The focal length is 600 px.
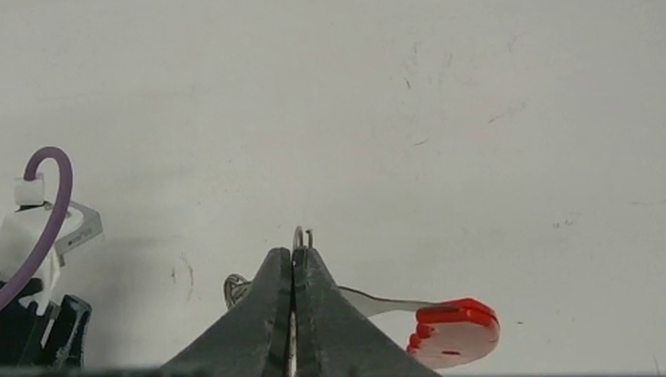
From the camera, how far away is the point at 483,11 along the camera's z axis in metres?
0.599

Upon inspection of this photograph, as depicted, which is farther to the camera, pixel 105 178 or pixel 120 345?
pixel 105 178

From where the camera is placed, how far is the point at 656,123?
510 millimetres

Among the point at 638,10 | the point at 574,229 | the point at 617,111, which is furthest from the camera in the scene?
the point at 638,10

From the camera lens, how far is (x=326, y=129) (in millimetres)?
563

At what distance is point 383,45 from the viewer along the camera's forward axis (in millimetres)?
601

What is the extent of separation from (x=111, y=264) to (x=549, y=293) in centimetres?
36.9

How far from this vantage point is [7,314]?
35.6 cm

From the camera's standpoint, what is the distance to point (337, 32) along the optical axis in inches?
24.38

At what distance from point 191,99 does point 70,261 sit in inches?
7.79

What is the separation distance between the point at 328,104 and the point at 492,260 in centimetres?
21.2

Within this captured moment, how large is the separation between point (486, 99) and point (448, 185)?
0.093 meters

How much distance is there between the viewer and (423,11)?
613mm

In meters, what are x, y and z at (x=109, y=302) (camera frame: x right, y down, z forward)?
(-0.195, 0.099, 0.515)

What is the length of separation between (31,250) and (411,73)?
1.238 ft

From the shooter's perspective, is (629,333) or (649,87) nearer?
(629,333)

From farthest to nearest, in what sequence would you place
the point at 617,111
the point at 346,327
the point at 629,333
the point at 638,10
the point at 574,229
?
the point at 638,10
the point at 617,111
the point at 574,229
the point at 629,333
the point at 346,327

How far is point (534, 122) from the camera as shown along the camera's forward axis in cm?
53.1

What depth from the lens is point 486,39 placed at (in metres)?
0.582

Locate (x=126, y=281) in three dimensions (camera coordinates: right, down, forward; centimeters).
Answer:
(-18.3, 8.2, 52.2)

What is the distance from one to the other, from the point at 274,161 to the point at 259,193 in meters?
0.035

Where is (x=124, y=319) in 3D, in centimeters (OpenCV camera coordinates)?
(-17.8, 11.1, 50.4)

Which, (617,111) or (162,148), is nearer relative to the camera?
(617,111)
